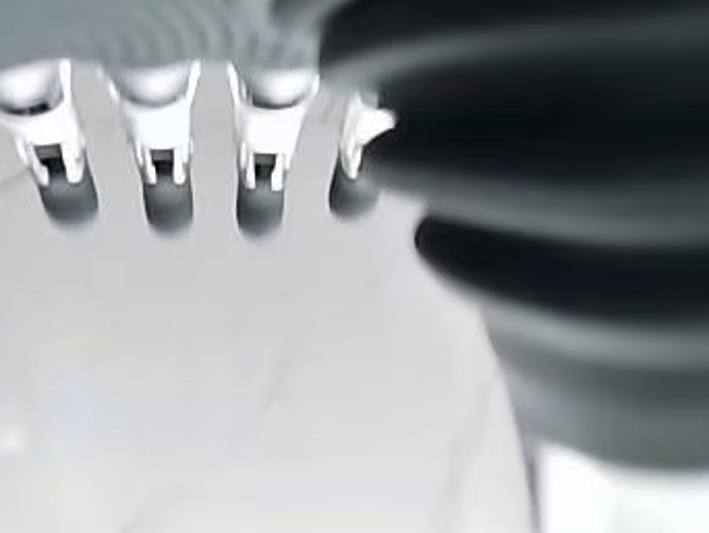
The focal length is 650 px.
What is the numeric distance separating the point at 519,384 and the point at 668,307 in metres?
0.024

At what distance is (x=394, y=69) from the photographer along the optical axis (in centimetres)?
6.9

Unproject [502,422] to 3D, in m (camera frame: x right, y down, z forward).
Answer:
(0.234, 0.255, 1.079)

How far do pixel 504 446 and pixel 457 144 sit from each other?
107.7 cm

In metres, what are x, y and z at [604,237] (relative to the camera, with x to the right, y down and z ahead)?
(0.026, -0.003, 0.072)

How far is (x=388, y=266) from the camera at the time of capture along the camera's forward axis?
98.5 cm

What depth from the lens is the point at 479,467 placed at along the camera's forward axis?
1048mm

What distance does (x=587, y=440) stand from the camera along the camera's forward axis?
100 millimetres

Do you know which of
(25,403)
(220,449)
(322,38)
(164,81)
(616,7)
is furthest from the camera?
(220,449)

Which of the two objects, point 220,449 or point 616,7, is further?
point 220,449

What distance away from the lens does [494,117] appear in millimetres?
67

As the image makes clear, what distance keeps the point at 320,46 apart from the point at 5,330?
73.9 cm

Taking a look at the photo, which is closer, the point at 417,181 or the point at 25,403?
the point at 417,181

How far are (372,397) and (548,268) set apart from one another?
2.923ft

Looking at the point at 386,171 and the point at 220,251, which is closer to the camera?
the point at 386,171

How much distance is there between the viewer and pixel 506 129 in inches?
2.66

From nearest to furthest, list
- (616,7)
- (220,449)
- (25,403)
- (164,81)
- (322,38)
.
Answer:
(616,7), (322,38), (164,81), (25,403), (220,449)

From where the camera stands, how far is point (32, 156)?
132 mm

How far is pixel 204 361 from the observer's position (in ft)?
2.678

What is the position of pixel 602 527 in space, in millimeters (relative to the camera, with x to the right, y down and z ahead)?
(54, 58, 149)

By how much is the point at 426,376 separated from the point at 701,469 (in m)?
0.897

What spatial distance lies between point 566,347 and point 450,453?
0.982 metres

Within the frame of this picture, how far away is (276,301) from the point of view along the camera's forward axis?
88.0 centimetres
